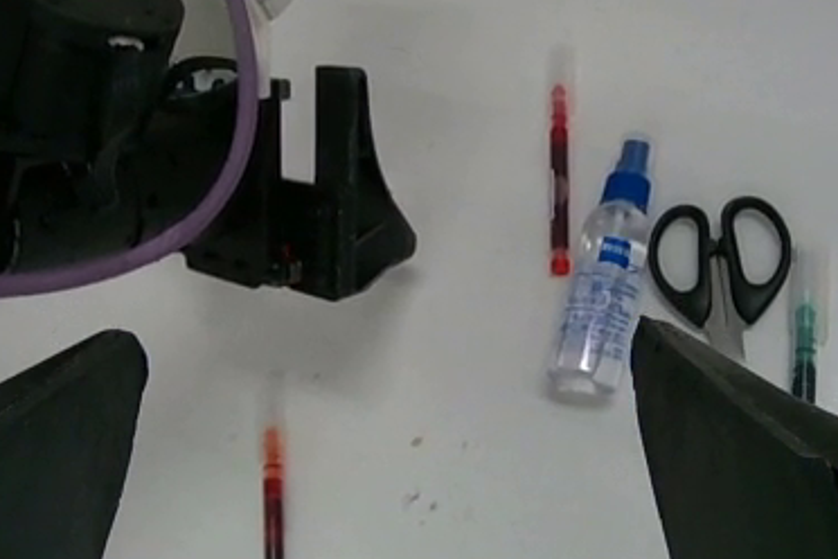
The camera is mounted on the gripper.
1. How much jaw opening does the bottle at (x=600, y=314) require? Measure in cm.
3.1 centimeters
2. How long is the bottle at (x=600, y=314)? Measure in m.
0.132 meters
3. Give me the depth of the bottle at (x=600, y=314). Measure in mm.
399 millimeters
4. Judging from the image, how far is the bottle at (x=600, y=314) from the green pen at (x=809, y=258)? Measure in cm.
10.0 centimeters
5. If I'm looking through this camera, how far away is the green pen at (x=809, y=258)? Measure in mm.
403 millimeters
